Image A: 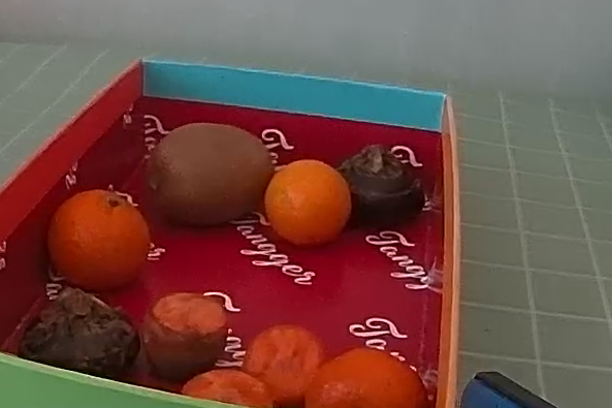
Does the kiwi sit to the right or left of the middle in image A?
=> left
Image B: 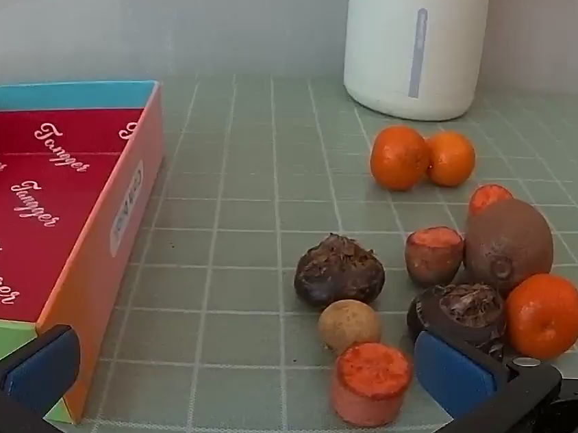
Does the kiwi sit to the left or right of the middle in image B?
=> right
